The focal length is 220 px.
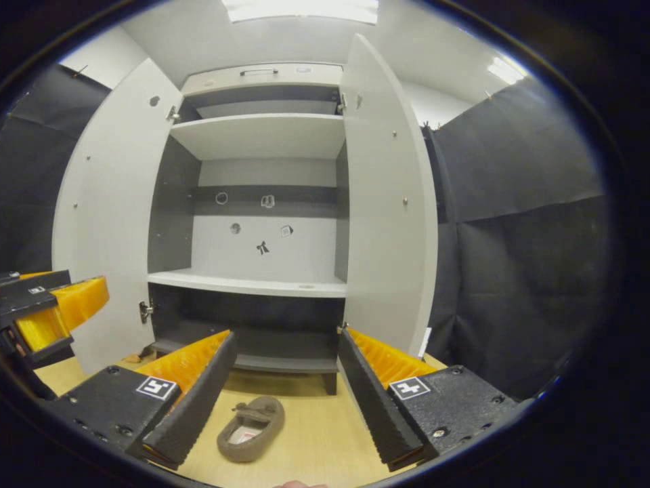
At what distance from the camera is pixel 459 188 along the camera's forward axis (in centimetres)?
101.9

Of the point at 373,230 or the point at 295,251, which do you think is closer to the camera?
the point at 373,230

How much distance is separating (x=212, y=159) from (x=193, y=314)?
632 mm

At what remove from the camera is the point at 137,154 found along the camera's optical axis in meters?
0.29

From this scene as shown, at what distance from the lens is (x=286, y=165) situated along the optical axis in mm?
693

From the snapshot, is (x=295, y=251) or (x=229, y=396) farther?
(x=295, y=251)

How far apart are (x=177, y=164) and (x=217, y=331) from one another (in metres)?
0.58

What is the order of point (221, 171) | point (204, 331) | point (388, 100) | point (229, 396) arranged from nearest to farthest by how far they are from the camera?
1. point (388, 100)
2. point (229, 396)
3. point (204, 331)
4. point (221, 171)

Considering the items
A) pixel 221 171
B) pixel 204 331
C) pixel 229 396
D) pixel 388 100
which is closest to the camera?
pixel 388 100

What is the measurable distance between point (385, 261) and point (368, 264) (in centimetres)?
5.8

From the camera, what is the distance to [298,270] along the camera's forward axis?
2.270 ft

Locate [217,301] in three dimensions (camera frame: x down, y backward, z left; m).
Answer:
(0.219, -0.636, 0.355)

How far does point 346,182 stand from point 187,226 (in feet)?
1.71

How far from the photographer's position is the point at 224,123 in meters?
0.44

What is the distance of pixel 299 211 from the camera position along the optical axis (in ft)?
2.28

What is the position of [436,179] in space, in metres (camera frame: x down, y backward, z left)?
(-0.411, -1.087, -0.659)

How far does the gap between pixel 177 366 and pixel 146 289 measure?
0.45m

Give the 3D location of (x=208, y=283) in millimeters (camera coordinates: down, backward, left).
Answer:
(92, -387, 233)

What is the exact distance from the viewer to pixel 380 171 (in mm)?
285

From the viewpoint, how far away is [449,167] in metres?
1.08

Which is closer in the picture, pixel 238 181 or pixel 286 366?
pixel 286 366

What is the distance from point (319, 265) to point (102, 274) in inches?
23.79

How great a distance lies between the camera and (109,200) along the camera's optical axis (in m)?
0.24
